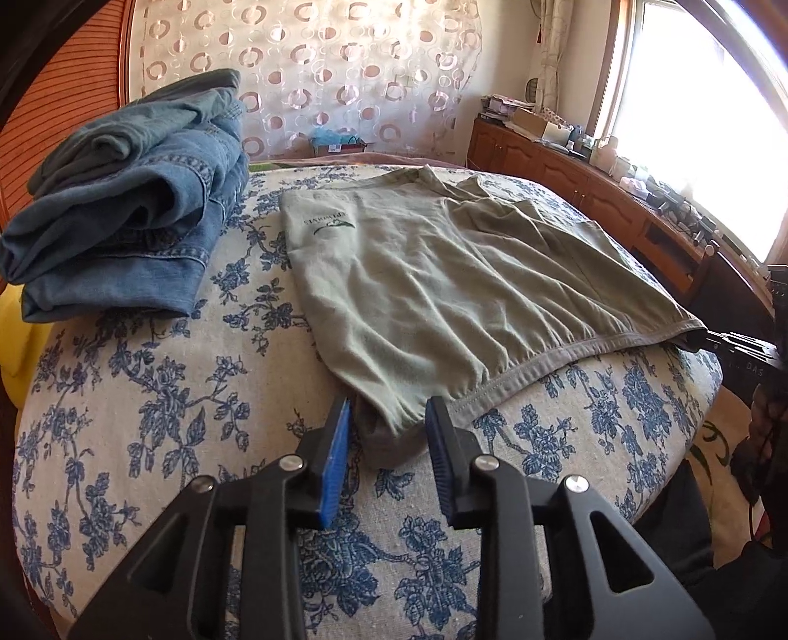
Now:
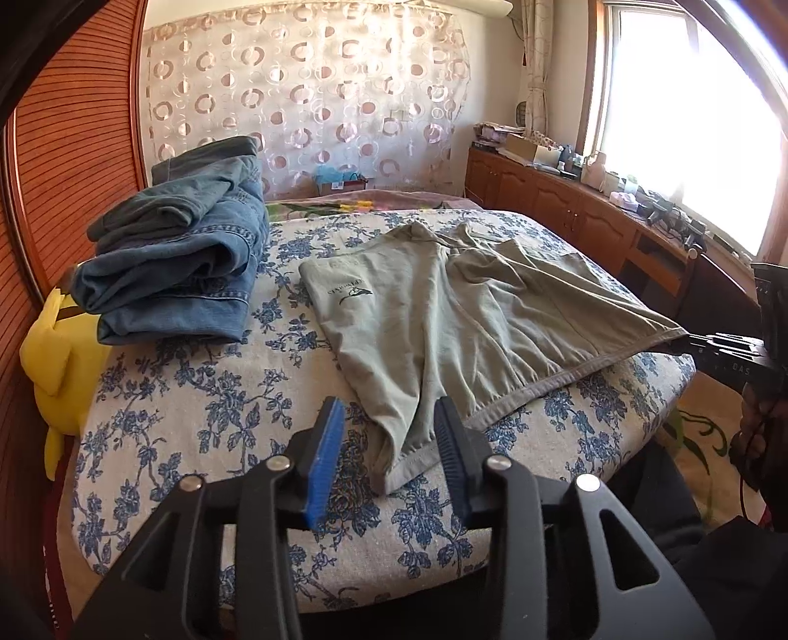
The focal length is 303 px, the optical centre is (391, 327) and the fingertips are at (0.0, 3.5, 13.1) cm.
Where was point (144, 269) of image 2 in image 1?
[68, 220]
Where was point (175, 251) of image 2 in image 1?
[101, 191]
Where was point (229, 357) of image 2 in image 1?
[174, 337]
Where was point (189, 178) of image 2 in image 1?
[143, 106]
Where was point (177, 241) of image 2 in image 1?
[108, 180]
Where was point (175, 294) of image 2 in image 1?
[115, 253]
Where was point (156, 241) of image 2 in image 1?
[87, 183]
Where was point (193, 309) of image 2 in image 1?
[131, 273]
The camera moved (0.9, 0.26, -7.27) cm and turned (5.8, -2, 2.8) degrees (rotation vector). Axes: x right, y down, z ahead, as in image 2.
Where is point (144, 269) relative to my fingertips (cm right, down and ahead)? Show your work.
In image 1: (68, 220)
Lens distortion: too large to triangulate
Depth ≈ 16.2 cm
Right of the camera ≈ -17.9 cm
Down from the camera ≈ -4.2 cm
Offset = (right, down, depth) - fingertips = (-17.9, -4.2, 16.2) - (0.0, 3.5, 13.1) = (-17.9, -7.7, 3.1) cm
Would closing now pinch that exact spot? no
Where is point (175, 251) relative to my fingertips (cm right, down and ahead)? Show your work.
In image 1: (101, 191)
Lens distortion: too large to triangulate
Depth ≈ 16.7 cm
Right of the camera ≈ -15.1 cm
Down from the camera ≈ -5.3 cm
Offset = (right, down, depth) - fingertips = (-15.1, -5.3, 16.7) - (0.0, 3.5, 13.1) = (-15.1, -8.8, 3.6) cm
Would closing now pinch that exact spot? no
